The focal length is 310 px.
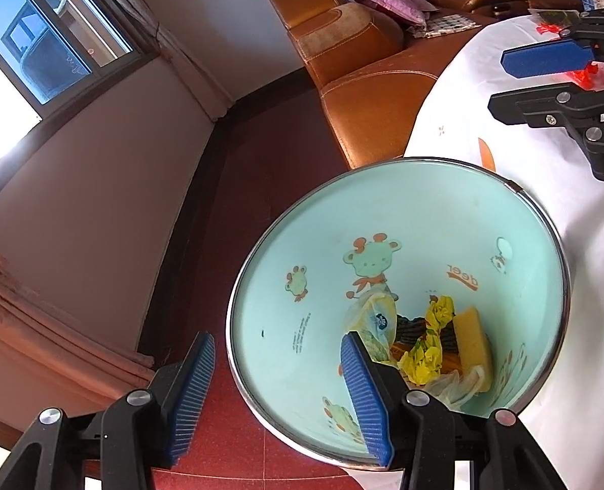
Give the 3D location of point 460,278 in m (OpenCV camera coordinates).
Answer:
(0.163, 0.033, 0.290)

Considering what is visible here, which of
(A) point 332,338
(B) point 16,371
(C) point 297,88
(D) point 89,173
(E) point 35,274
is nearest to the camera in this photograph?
(A) point 332,338

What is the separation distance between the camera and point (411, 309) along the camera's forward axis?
361 mm

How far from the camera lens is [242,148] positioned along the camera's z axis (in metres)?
2.062

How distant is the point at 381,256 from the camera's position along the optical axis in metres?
0.312

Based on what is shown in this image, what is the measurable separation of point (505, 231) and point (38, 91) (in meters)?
1.664

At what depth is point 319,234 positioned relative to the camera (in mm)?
278

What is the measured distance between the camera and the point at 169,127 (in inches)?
67.94

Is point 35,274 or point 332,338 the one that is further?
point 35,274

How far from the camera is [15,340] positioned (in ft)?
1.648

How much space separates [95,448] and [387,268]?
0.307 meters

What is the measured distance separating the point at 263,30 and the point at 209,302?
2.165m

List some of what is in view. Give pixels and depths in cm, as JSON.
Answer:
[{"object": "pale green trash bin", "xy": [428, 213], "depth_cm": 25.7}, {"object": "crumpled plastic bag", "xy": [372, 319], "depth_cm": 30.6}, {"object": "yellow sponge-like block", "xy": [473, 344], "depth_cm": 27.8}, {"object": "yellow wrapper", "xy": [430, 339], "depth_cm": 28.5}]

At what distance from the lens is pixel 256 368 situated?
0.629 feet

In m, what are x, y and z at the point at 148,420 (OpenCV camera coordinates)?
(-0.039, 0.046, 0.065)

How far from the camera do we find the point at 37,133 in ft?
2.687

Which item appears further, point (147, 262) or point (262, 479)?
point (147, 262)

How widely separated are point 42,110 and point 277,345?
4.680ft
